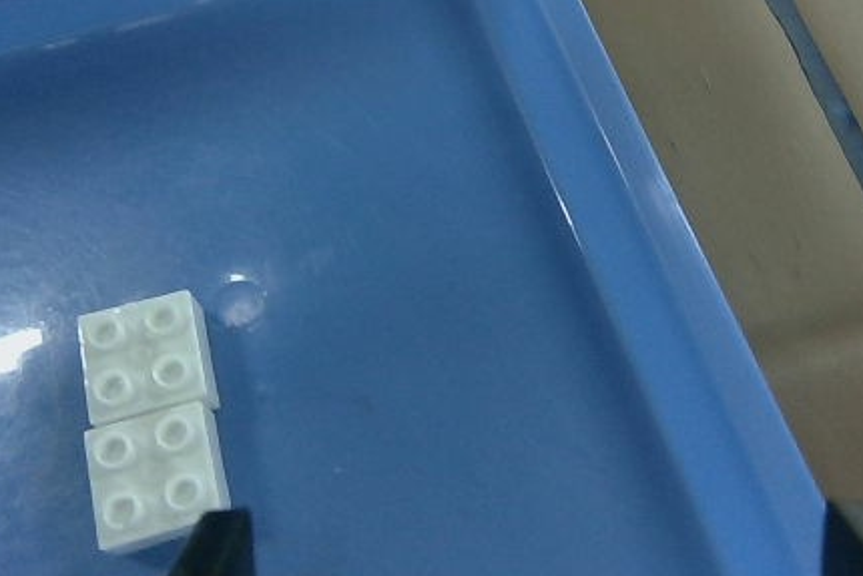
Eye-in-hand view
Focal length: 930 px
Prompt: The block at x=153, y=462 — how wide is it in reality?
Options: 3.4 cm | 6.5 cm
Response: 3.4 cm

